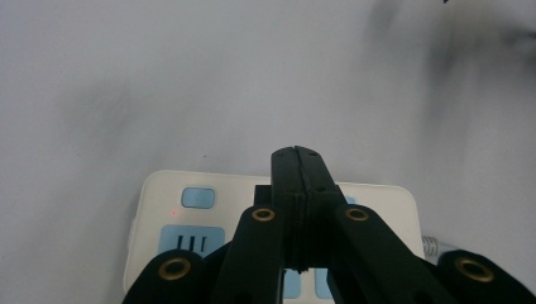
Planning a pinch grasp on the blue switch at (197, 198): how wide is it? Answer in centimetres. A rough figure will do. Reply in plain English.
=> The physical width of the blue switch at (197, 198) comes out to 1 centimetre.
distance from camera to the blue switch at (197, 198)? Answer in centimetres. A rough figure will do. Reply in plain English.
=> The distance from the camera to the blue switch at (197, 198) is 16 centimetres.
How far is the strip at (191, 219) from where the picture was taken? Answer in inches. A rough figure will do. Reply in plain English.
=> The strip at (191, 219) appears at a camera distance of 6 inches.
